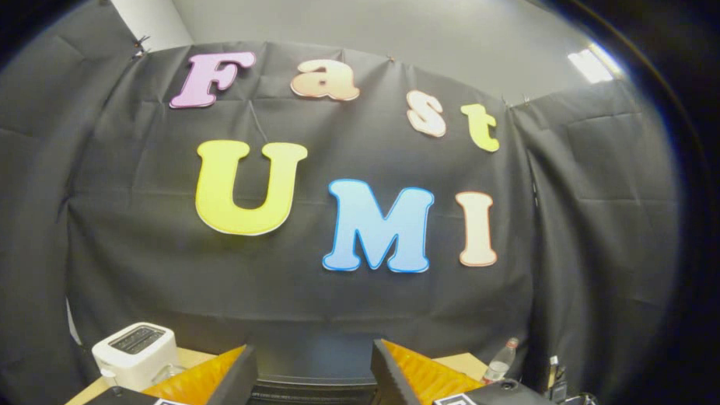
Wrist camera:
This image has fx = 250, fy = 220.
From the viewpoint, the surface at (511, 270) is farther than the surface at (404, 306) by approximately 16 centimeters.
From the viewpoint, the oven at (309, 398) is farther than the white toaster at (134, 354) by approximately 13 centimeters.
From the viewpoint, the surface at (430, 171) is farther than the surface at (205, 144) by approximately 23 centimeters.
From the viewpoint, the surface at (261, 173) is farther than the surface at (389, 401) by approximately 63 centimeters.
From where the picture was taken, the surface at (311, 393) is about 38 centimeters away.
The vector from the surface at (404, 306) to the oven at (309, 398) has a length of 46 centimeters.
